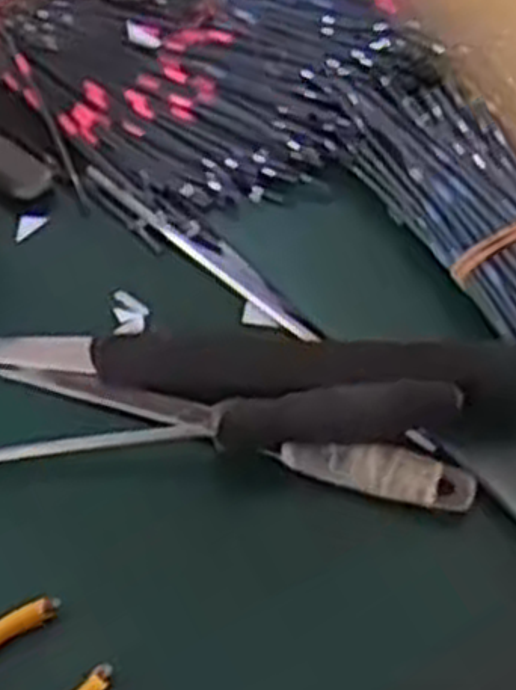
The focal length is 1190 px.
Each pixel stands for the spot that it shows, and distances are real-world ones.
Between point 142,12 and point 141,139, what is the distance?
0.087m

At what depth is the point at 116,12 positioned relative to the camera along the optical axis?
65.1cm

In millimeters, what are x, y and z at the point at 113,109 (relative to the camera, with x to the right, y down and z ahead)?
(-76, -124, 621)

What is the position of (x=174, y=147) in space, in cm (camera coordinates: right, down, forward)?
(-4.3, -10.3, 61.3)

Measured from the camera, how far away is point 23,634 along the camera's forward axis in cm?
46.8

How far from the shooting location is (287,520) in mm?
492

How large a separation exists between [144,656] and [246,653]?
0.040 metres

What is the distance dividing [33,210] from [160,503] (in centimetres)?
18.8

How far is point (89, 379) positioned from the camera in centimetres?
53.5

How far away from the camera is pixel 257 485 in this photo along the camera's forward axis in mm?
501

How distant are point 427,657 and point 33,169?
1.022ft

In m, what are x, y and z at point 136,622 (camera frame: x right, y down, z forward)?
(-0.048, 0.110, 0.473)

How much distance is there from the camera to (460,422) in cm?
50.9

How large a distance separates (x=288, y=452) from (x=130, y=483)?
2.71 inches

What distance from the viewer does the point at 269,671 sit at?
18.23 inches

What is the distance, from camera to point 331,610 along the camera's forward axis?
473mm

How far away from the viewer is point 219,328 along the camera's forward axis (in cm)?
56.0
